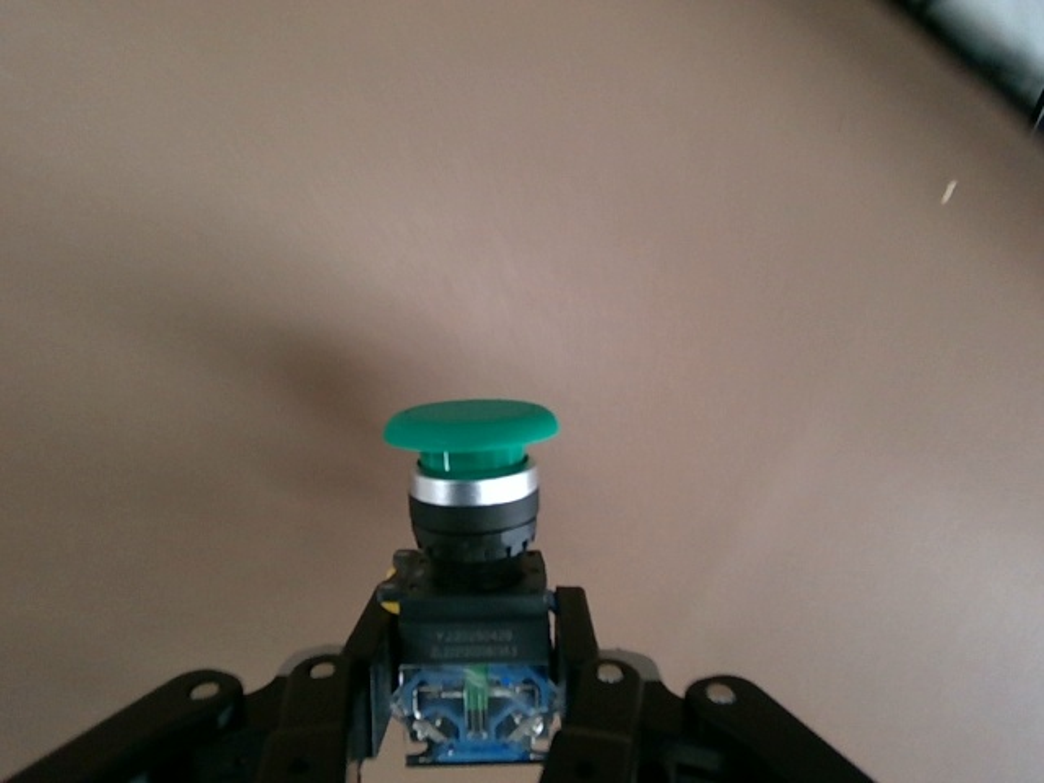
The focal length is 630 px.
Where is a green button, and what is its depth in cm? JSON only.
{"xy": [465, 439], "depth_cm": 13.3}
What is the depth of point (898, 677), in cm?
41.9
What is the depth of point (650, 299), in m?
0.351
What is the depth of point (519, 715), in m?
0.137
